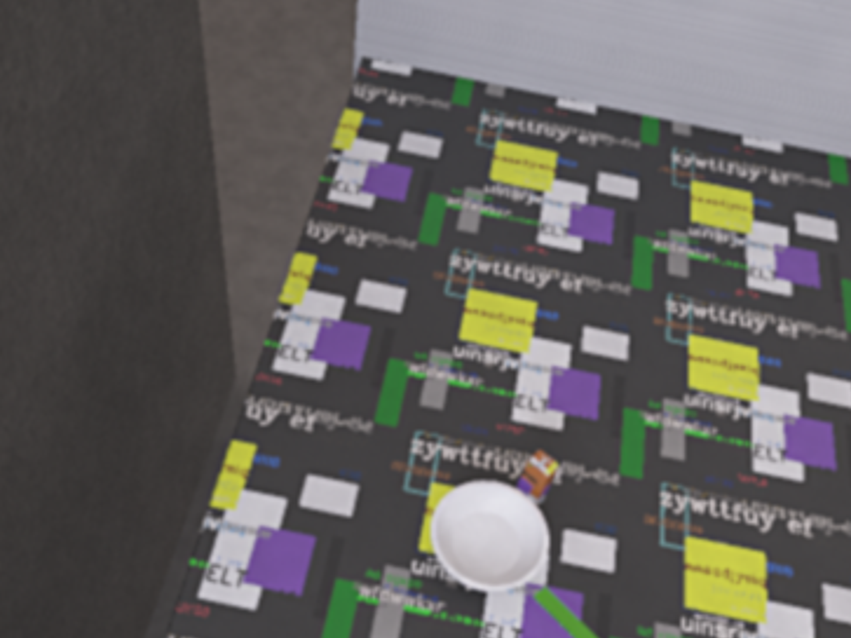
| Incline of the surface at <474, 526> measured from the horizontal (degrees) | 1° |
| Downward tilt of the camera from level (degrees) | 51° |
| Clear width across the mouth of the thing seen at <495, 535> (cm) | 10 cm |
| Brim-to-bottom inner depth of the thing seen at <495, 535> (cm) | 2 cm |
